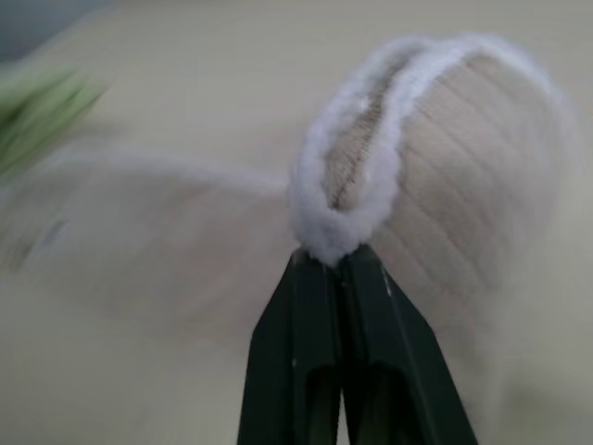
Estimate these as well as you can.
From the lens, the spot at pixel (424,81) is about 4.3 in away.
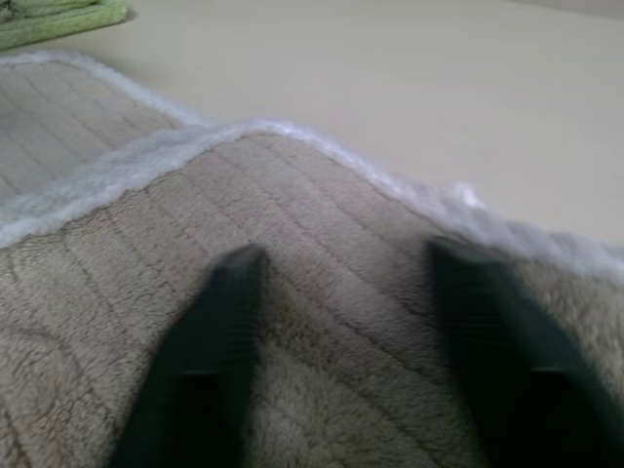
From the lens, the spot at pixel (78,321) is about 3.5 in away.
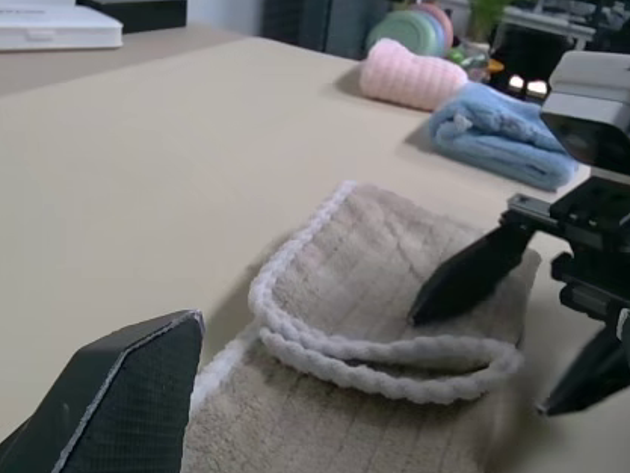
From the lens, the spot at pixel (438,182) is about 19.2 in away.
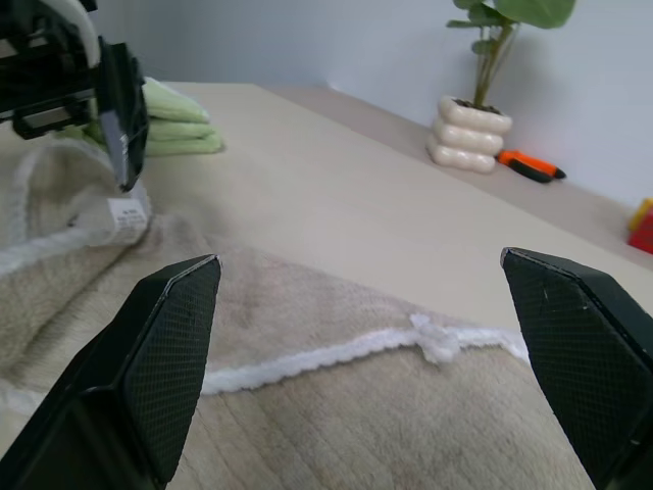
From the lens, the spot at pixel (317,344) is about 8.2 in away.
